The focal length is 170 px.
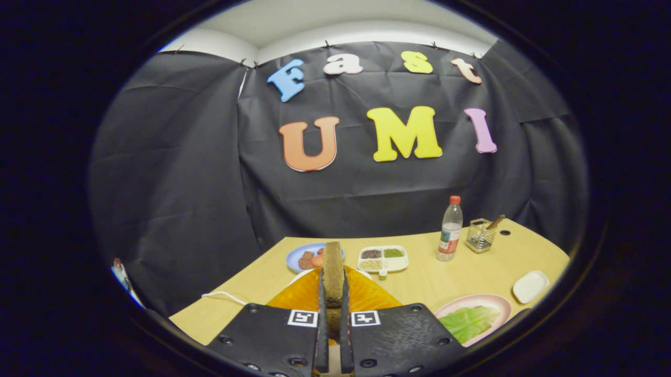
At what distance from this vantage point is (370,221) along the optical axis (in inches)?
31.88

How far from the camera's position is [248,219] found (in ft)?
2.707

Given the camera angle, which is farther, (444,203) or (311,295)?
(444,203)

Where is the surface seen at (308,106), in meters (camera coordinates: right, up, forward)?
(-0.175, 0.534, 0.803)

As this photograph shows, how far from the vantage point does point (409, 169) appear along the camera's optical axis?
765 mm

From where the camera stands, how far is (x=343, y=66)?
72.8 centimetres

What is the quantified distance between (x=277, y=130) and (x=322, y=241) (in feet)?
2.325

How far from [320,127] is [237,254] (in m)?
0.885

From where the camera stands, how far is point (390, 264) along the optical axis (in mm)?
449

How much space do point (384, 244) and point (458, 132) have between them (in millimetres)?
758

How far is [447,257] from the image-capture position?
1.324ft

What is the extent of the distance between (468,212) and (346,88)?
1030 mm

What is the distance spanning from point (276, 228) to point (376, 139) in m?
0.756

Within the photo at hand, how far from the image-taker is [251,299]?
302 mm

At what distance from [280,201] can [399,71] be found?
1085 mm

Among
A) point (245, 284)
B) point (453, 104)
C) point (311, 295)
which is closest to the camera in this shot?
point (311, 295)

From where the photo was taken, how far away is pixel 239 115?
0.763m

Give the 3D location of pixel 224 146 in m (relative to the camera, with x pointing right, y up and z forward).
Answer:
(-0.616, 0.269, 0.707)

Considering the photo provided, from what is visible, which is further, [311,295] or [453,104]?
[453,104]

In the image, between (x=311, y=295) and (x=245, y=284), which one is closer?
(x=311, y=295)

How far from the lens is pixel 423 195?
75.6cm

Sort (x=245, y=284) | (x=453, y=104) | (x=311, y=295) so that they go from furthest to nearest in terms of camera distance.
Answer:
(x=453, y=104) → (x=245, y=284) → (x=311, y=295)

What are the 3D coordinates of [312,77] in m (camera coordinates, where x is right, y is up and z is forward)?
(-0.165, 0.774, 0.766)
